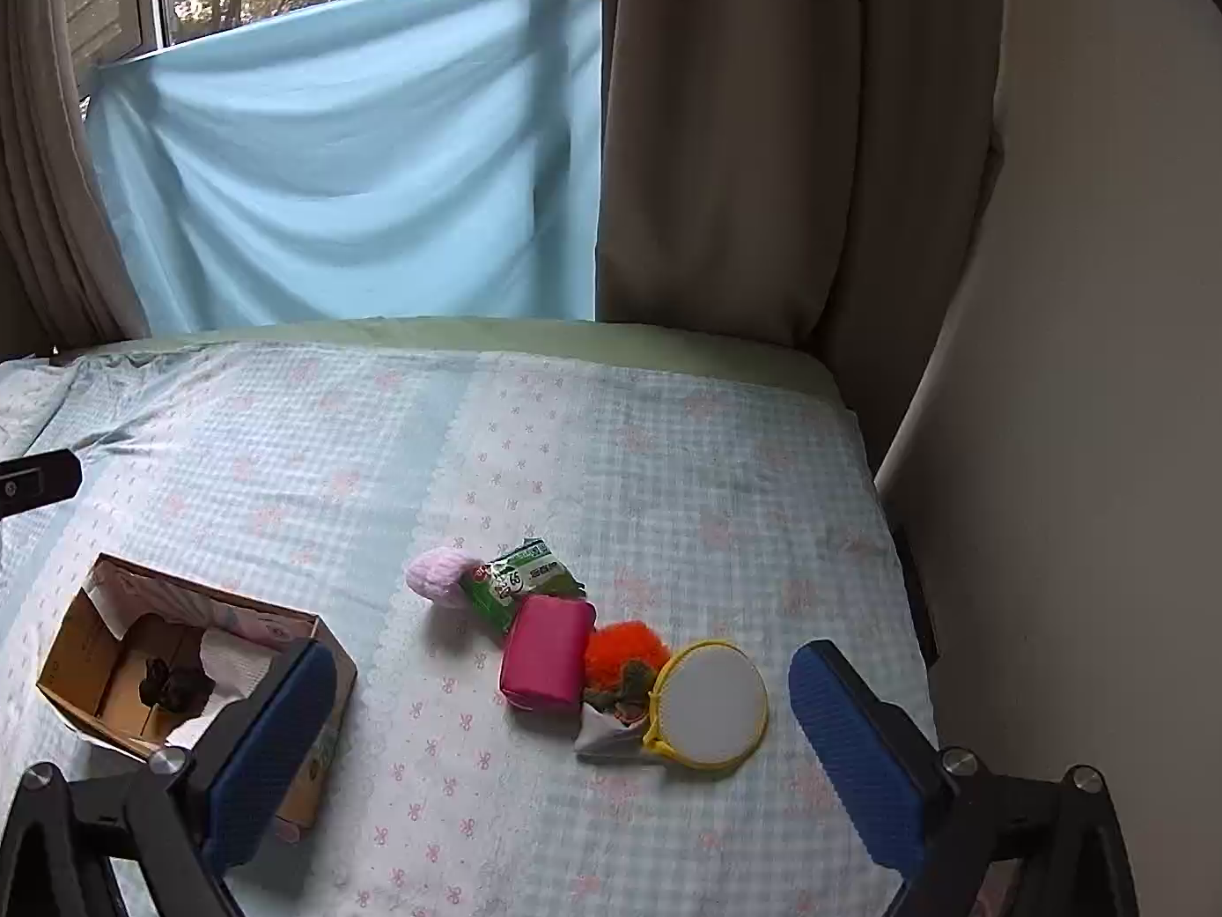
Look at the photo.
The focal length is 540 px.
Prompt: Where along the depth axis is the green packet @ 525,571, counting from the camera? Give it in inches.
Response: ~19.0 in

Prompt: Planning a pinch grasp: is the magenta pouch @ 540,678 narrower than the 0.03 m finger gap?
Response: no

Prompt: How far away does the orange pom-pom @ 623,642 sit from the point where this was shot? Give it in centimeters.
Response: ~42.2 cm

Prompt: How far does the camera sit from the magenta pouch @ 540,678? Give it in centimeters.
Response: ~41.8 cm

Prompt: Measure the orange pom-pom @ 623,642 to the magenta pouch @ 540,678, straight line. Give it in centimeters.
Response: ~7.4 cm

